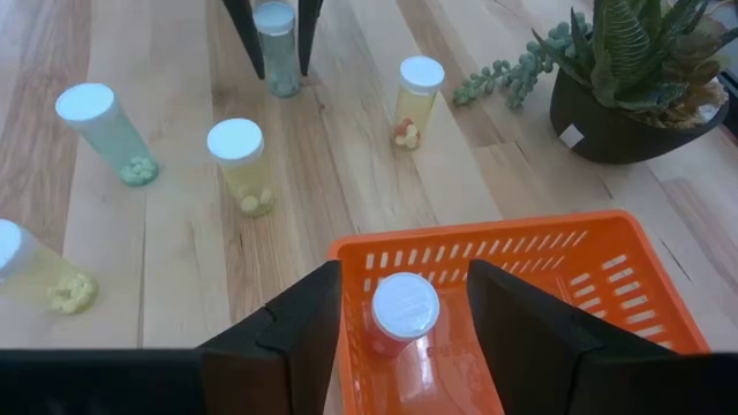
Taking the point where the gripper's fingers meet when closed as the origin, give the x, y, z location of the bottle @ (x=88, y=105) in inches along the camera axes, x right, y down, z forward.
-6.0, -2.8, 3.0

